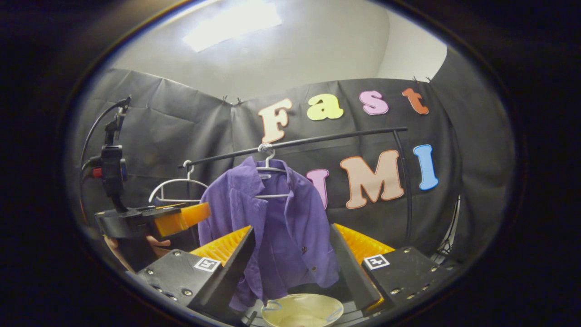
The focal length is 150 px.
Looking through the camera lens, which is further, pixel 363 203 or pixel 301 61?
pixel 301 61

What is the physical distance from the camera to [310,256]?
43.4cm

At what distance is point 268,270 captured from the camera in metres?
0.387

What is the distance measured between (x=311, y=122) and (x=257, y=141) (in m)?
0.391

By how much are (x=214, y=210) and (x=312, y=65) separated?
1719 mm

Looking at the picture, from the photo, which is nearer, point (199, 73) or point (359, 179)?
point (359, 179)

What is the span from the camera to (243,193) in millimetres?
366

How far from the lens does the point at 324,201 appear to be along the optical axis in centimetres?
75.7

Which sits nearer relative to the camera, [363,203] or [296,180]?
[296,180]

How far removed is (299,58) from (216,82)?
3.622 feet

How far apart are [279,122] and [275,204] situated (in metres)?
0.687

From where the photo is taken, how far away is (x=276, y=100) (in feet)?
3.329

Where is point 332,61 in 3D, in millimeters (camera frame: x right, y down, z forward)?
(468, -1386, 1180)

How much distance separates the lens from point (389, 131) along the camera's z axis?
1.413 ft

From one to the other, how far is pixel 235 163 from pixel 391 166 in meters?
0.967

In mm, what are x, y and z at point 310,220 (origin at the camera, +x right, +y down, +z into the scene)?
(69, 216, 484)

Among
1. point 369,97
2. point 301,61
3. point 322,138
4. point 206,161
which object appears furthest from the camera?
point 301,61

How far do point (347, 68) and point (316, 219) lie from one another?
5.793 feet

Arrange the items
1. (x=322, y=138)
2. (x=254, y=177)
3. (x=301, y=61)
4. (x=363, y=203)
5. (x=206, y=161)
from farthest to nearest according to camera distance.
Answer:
1. (x=301, y=61)
2. (x=363, y=203)
3. (x=206, y=161)
4. (x=322, y=138)
5. (x=254, y=177)

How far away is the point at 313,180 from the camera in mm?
794

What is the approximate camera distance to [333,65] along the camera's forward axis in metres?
1.204

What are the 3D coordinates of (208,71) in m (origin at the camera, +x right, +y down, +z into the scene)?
(-1.071, -1.405, 1.230)

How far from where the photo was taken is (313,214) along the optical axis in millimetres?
494
